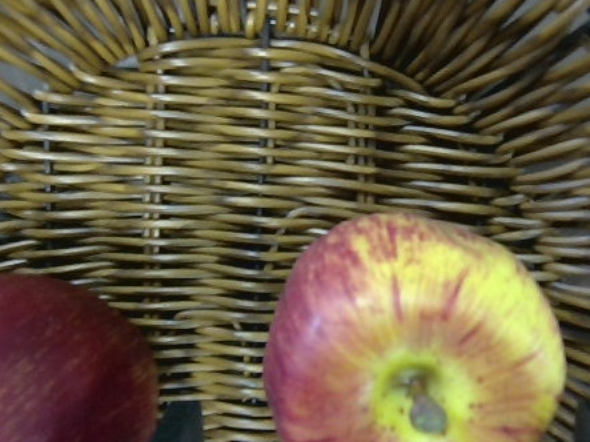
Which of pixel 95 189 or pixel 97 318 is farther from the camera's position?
pixel 95 189

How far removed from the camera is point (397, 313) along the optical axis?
0.118 meters

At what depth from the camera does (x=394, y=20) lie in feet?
0.545

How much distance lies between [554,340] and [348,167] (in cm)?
7.7

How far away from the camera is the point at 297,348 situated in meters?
0.126

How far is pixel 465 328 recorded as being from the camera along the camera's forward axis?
118 mm

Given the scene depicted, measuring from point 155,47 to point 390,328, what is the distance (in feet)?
0.353

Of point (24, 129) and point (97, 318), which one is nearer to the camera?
point (97, 318)

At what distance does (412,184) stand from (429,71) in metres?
0.033

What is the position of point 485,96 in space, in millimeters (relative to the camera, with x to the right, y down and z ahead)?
(54, -35, 171)

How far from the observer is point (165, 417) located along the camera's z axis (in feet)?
0.460

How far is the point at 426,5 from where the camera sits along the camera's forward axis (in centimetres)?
16.0

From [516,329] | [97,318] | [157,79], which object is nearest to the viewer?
[516,329]

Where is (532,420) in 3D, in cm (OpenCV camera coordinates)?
(4.8, 4.0, 12.2)

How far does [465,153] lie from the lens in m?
0.176

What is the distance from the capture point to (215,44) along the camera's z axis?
0.571ft

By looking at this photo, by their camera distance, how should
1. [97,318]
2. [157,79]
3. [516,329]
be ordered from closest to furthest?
[516,329]
[97,318]
[157,79]

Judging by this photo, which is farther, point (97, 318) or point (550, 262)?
point (550, 262)

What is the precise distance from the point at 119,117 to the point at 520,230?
0.121m

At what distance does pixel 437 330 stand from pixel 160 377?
4.06 inches

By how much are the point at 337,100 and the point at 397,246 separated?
0.066m

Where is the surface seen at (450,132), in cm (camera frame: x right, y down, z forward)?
(4.5, -2.6, 17.6)

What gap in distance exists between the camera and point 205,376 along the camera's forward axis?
0.191 m
